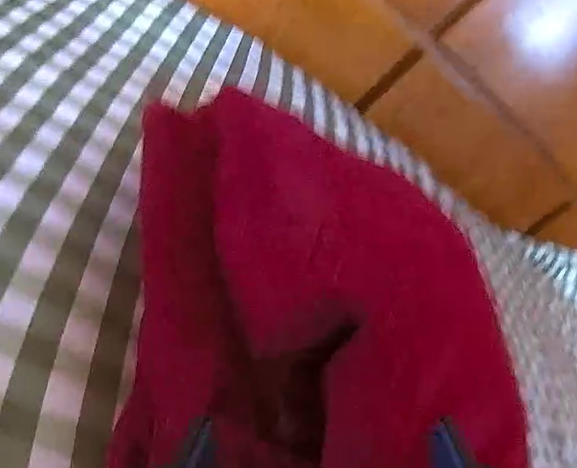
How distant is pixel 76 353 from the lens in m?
0.180

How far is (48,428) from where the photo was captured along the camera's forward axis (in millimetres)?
151

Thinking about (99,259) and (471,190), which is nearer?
(99,259)

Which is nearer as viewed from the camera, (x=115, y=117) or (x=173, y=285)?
(x=173, y=285)

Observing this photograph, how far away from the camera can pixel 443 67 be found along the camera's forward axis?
59.2cm

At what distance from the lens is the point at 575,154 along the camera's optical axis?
672 mm

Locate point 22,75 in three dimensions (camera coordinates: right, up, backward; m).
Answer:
(-0.168, 0.105, -0.259)

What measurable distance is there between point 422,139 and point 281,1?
11.10 inches

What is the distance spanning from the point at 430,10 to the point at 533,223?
17.01 inches

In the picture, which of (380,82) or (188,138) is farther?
(380,82)

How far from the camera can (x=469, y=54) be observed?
1.894 ft

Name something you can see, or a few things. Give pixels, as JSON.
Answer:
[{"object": "dark red cloth", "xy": [327, 288]}]

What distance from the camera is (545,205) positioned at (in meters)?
0.744

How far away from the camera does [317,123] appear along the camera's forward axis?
19.32 inches

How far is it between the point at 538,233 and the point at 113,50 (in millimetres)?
752

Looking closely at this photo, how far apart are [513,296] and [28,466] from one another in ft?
1.888

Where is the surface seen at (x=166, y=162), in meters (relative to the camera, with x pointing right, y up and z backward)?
(-0.064, 0.039, -0.246)

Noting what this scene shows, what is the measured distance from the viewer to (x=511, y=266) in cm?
65.9
